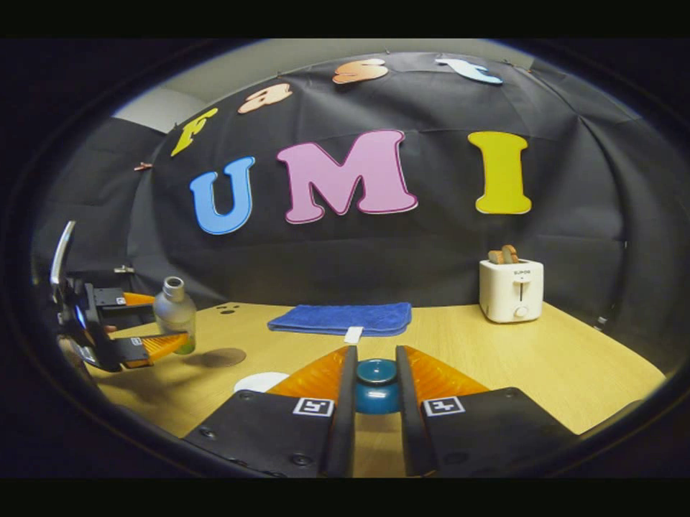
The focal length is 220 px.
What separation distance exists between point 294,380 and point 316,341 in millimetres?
333

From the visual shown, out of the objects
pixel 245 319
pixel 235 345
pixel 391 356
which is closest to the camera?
pixel 391 356

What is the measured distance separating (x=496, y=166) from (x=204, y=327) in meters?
0.906

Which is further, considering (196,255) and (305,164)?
(196,255)

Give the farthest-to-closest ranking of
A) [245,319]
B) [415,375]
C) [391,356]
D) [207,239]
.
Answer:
[207,239]
[245,319]
[391,356]
[415,375]

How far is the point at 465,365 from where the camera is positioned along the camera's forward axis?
0.749 ft

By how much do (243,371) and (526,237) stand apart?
67.3 centimetres

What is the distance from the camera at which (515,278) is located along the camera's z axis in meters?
0.294

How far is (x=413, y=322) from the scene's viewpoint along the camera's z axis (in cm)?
42.4

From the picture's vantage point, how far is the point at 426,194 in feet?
1.446

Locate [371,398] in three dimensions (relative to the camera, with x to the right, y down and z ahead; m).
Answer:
(0.012, 0.084, 0.092)

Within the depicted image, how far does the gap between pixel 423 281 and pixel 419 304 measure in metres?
0.071

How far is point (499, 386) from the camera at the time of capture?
15.6cm

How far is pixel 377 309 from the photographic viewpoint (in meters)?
0.511

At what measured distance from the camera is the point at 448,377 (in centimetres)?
8.3

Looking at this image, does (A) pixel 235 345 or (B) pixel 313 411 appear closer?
(B) pixel 313 411

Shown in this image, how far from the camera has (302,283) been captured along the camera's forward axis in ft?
1.961

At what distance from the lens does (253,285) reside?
65.9 cm

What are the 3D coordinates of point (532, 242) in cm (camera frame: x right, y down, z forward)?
(44.9, -5.9, 37.5)

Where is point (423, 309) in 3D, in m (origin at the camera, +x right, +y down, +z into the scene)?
(0.191, 0.140, 0.496)

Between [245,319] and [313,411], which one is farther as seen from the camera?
[245,319]

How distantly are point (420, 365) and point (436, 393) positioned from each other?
3.4 cm

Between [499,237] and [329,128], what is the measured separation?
0.519 meters
